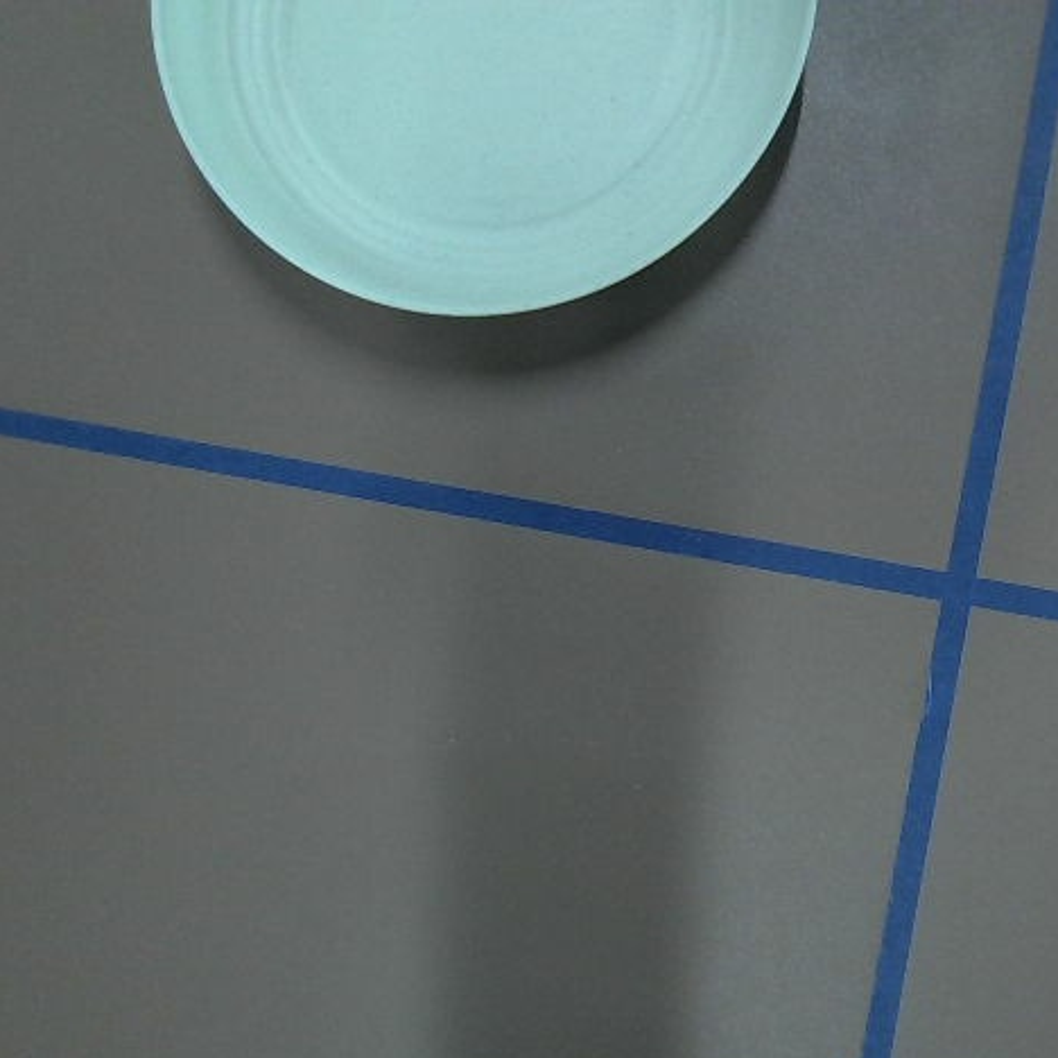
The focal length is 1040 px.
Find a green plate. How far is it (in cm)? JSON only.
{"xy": [444, 157], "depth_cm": 37.8}
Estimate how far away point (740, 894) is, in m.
0.38
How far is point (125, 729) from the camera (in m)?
0.39
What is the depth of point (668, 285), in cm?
37.8
